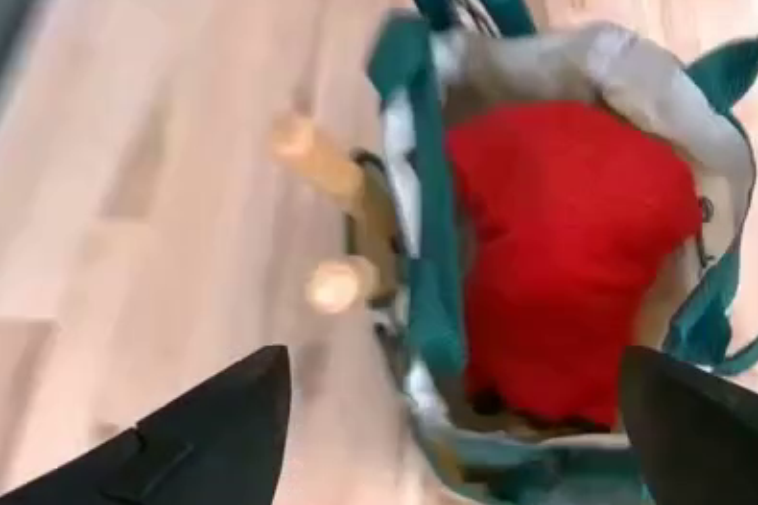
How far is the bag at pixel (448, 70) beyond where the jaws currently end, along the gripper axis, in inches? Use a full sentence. The bag at pixel (448, 70) lies ahead of the gripper tips, along the gripper axis, by 6.7 inches.
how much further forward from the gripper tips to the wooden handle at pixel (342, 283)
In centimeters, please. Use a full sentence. Only counting the approach direction, the wooden handle at pixel (342, 283) is forward of the fingertip plane by 7.6 centimeters.
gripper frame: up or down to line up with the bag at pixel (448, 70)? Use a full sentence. For pointing at the bag at pixel (448, 70), the required vertical shift in the end effector's frame is up.
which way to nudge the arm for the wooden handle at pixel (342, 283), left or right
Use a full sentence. To center on the wooden handle at pixel (342, 283), the arm must translate left.
